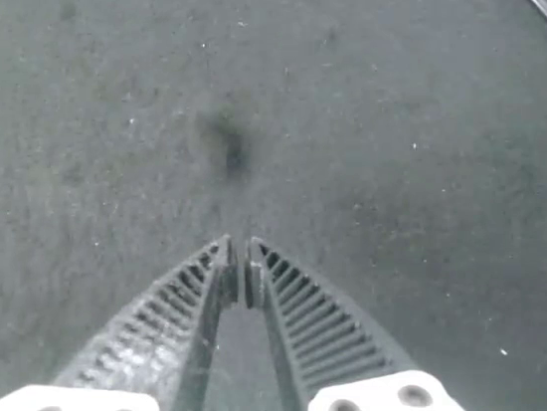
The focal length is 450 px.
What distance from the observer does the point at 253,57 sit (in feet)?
0.66

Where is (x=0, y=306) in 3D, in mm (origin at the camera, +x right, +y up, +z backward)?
(-115, -42, -193)

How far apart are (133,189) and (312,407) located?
143 mm

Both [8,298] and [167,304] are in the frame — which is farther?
[8,298]

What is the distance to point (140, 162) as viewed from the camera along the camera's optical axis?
0.652 feet

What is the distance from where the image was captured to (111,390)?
0.08 m

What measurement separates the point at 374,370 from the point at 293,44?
0.15 metres

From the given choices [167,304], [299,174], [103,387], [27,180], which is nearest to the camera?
[103,387]

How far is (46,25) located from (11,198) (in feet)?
0.29

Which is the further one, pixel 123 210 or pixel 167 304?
pixel 123 210

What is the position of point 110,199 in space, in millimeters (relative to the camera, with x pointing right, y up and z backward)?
(-70, 3, -197)

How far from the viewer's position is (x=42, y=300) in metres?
0.19

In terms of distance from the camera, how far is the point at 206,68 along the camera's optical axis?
20.5cm

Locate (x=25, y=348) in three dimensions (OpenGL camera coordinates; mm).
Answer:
(-101, -58, -186)

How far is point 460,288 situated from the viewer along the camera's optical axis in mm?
165

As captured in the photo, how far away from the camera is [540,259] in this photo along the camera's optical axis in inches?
6.41

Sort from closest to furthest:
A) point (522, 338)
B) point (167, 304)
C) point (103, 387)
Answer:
point (103, 387), point (167, 304), point (522, 338)

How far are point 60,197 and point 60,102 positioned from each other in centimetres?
4.7

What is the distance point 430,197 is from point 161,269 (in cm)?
11.1

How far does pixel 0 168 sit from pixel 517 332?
0.739 feet

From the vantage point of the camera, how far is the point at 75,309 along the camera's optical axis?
18.7cm

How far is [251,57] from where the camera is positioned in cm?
20.3

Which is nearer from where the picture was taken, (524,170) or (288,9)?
(524,170)
